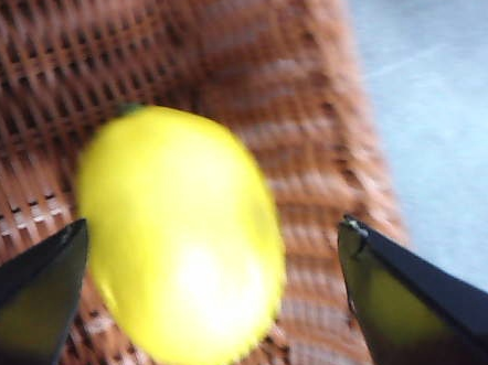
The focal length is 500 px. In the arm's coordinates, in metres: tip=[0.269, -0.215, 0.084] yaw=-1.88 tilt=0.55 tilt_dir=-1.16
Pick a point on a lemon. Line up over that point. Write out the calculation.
Lemon: pixel (183, 238)
Spot straight below the gripper: (207, 247)
Offset right in the image: about -0.006 m
Offset up in the image: about 0.003 m
Image right, in the arm's axes = (cos(yaw), sin(yaw)) = (cos(-1.88), sin(-1.88)) = (-0.304, -0.953)
Image up, in the arm's axes = (-sin(yaw), cos(yaw)) = (0.953, -0.304)
Move = offset right * image right + offset up * image up = -0.006 * (-0.304, -0.953) + 0.003 * (0.953, -0.304) = (0.005, 0.005) m
Target = tip + move = (0.269, -0.215) + (0.005, 0.005) = (0.274, -0.210) m
Length of the move = sqrt(0.005^2 + 0.005^2) = 0.007 m
Lined up before moving (within 0.02 m)? 0.007 < 0.02, so yes
